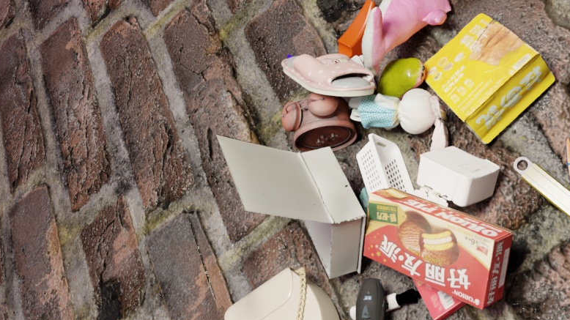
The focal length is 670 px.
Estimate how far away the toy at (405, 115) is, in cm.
119.6
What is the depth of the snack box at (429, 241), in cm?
104.0
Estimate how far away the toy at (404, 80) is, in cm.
124.0
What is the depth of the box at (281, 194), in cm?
106.9
